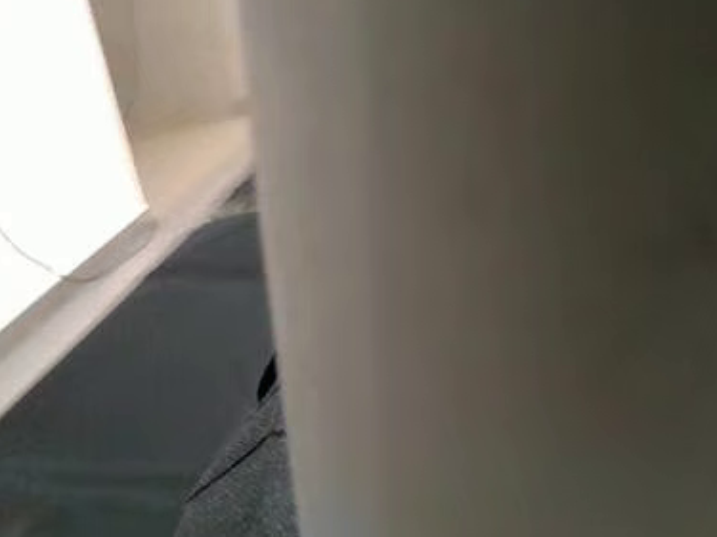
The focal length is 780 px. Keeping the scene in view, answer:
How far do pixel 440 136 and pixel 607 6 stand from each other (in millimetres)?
11

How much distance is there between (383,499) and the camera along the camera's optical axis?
0.184ft

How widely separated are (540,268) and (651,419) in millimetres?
12

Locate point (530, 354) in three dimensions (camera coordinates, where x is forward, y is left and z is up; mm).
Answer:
(46, -10, -5)

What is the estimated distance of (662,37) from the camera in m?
0.037

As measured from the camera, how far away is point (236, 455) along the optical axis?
77 mm

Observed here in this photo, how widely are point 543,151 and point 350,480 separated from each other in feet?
0.096

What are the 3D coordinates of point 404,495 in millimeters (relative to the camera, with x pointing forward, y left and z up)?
(55, -3, -16)

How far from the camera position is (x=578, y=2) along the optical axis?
3.7cm

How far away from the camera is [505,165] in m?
0.041

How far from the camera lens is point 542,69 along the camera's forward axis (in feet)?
0.126

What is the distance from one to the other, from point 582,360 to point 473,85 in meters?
0.018

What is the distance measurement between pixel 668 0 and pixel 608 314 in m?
0.018

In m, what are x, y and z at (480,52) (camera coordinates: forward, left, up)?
(0.039, -0.006, 0.011)

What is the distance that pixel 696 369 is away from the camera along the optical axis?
44 mm

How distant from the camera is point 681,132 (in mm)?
38

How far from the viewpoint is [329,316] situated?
0.052 metres

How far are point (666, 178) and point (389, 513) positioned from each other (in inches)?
1.24
